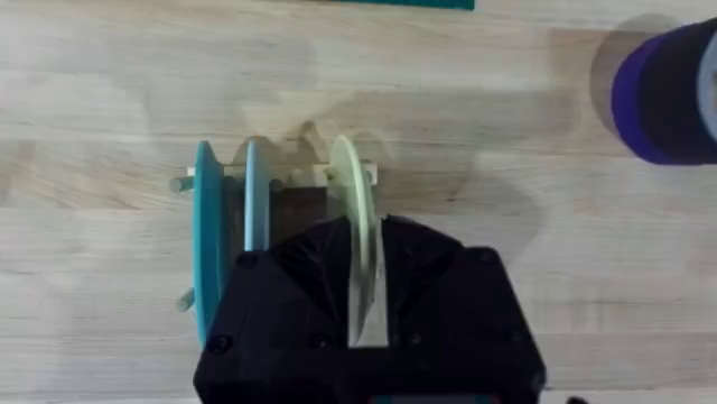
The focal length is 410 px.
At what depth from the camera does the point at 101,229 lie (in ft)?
0.935

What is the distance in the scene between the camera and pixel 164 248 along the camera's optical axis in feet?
0.950

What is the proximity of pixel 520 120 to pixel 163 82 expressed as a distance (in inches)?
10.04

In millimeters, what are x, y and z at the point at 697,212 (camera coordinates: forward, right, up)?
(319, 261, -13)

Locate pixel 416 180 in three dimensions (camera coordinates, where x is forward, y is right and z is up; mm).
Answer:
(300, 39, 12)

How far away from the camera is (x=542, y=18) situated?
298mm

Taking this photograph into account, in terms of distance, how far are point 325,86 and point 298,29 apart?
4.3 centimetres

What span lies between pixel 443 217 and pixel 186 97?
20.1 cm

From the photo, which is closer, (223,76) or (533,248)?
(223,76)

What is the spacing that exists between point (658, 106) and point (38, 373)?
0.459 m

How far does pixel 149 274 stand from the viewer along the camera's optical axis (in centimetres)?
29.1

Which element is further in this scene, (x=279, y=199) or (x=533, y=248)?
(x=533, y=248)

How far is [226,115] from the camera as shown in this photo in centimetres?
28.6

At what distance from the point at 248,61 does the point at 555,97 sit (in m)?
0.223

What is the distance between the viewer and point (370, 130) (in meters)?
0.295

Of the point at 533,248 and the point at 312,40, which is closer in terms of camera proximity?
the point at 312,40

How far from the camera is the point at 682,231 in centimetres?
32.0

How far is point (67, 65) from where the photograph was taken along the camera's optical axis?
0.275m

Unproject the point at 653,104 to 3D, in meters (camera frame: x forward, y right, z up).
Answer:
(0.268, 0.190, 0.060)

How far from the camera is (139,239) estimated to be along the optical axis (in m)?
0.288

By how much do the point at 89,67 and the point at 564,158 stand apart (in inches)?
13.47
